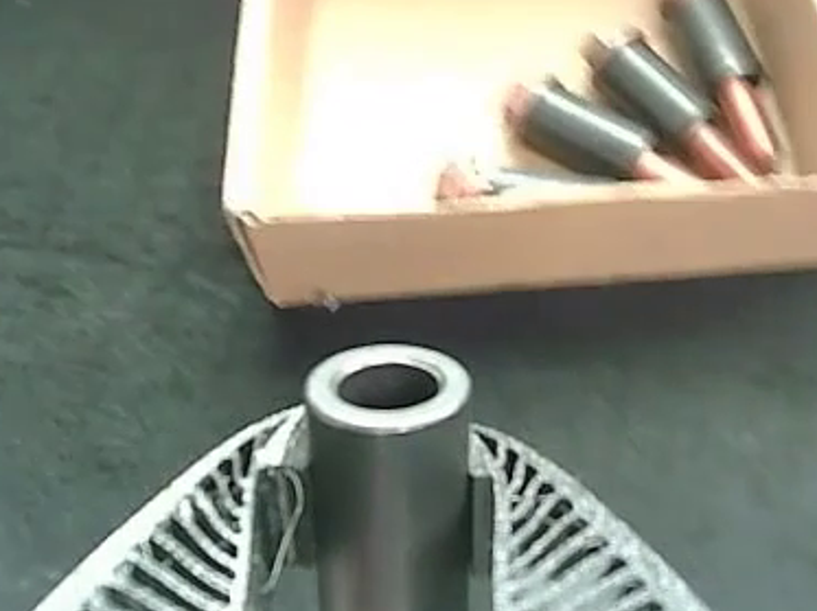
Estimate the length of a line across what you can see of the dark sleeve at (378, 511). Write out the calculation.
Physical span ≈ 2.0 cm
Edge pixels: (307, 511), (472, 511)
Span in pixels = 472 - 307 = 165 px
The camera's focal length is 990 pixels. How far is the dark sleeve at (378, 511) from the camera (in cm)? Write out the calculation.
Depth = focal length × physical span / span in pixels = 990 × 2.0 / 165 = 12.0 cm
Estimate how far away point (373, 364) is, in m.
0.126
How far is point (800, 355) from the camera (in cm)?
26.0
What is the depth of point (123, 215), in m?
0.321
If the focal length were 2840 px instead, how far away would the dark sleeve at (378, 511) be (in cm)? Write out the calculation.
Depth = focal length × physical span / span in pixels = 2840 × 2.0 / 165 = 34.4 cm
